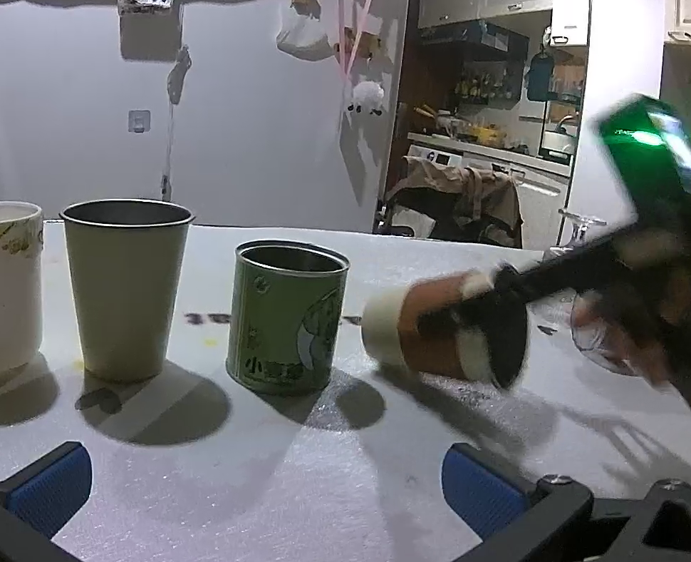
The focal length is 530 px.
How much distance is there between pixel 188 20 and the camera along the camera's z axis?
1.155 metres

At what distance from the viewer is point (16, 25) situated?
1002 millimetres

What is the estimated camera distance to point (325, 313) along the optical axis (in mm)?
326

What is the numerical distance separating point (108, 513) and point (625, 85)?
2.189 meters

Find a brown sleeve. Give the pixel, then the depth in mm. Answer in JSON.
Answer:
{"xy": [432, 355], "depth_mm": 333}

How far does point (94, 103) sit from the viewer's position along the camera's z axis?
44.95 inches

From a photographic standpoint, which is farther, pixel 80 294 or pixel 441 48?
pixel 441 48

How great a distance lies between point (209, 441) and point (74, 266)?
12.9 cm

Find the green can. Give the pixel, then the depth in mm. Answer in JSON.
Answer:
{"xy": [286, 317], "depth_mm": 314}

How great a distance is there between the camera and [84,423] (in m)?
0.256

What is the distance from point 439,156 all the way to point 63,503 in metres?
3.195

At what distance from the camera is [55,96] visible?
1.099 metres

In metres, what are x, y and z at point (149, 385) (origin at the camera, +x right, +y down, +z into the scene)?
(-0.121, 0.064, 0.310)

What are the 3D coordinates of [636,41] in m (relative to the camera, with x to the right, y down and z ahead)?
(1.160, -0.936, 1.698)

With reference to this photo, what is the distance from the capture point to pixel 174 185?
1275mm

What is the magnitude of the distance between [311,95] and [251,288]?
43.82 inches

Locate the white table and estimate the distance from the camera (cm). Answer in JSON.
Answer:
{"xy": [268, 445], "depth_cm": 27.4}

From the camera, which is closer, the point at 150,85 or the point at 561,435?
the point at 561,435

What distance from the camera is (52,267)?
485mm

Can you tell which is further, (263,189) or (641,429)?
(263,189)
